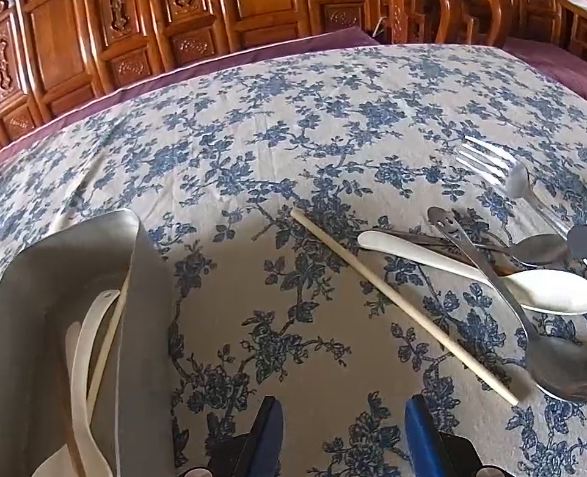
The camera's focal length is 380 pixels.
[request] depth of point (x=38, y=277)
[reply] About 9.3 in.
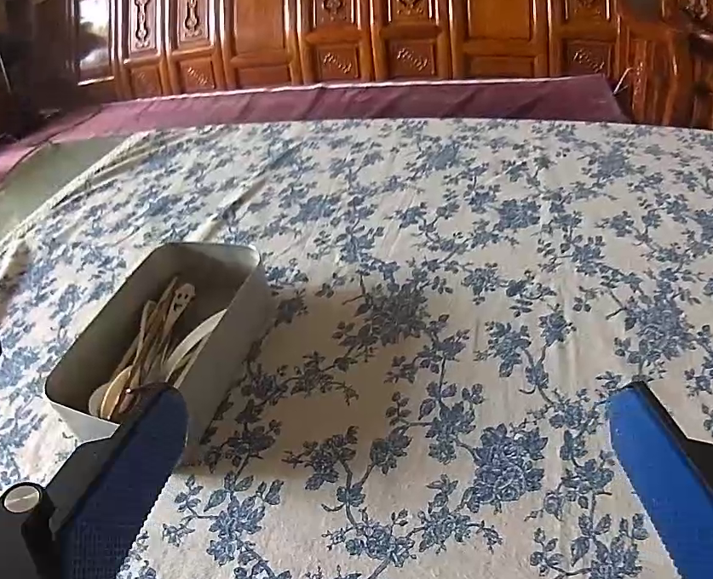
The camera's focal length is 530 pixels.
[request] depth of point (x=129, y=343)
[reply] About 17.7 in.
